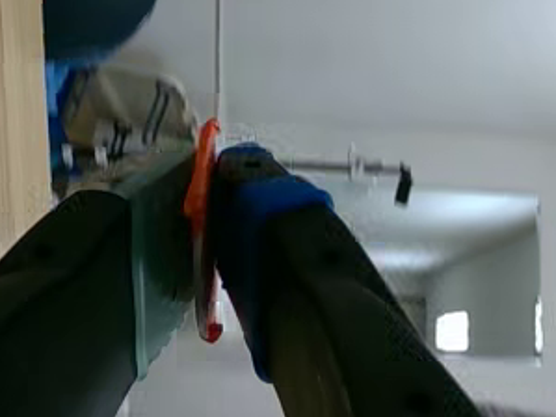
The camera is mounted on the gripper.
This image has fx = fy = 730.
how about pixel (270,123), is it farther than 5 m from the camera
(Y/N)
N
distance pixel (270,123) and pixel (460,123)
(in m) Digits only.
0.68
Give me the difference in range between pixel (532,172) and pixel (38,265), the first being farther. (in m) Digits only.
2.57
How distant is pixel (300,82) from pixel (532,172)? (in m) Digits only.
0.97
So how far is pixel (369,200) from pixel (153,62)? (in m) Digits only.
0.97
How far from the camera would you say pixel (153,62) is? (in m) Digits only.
2.18
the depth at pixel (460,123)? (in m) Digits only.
2.55
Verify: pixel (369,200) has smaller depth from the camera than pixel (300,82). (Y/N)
N
